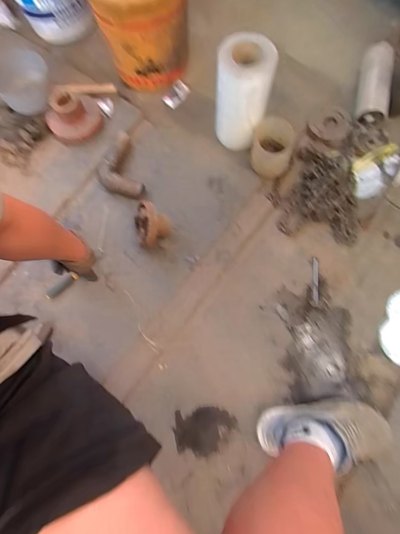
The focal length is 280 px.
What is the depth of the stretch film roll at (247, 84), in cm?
77.3
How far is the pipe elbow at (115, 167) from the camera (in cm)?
84.3
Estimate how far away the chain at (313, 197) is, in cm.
81.0
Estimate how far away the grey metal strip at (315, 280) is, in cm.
78.3
